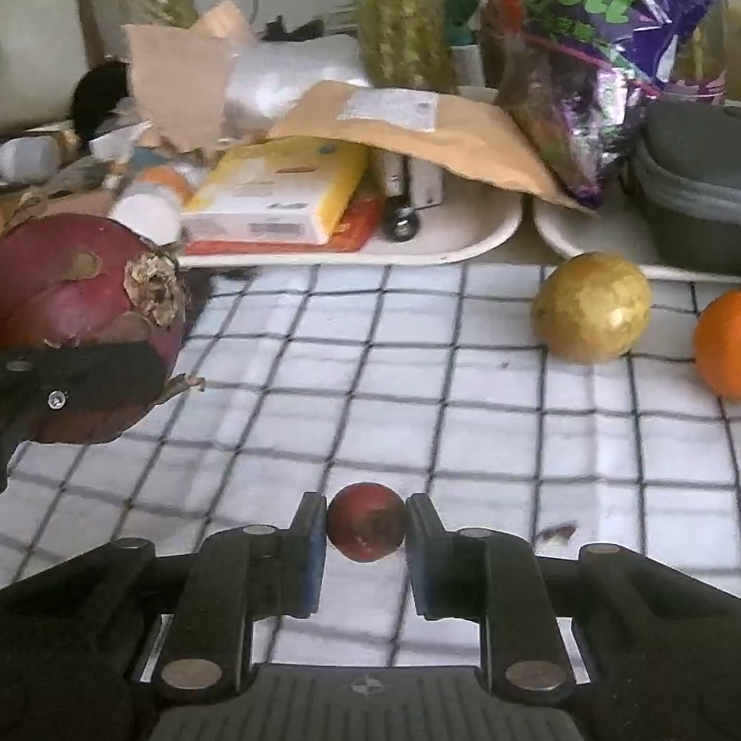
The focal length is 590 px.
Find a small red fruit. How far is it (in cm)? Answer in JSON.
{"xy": [367, 520], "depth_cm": 12.5}
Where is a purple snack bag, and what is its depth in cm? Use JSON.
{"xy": [600, 41], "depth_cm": 29.3}
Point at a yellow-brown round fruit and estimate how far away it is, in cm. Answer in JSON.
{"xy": [592, 307], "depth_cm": 25.0}
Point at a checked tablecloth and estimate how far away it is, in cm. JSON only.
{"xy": [452, 417], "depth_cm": 27.1}
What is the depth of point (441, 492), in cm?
24.4
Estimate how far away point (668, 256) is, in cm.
29.3
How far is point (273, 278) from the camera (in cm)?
37.1
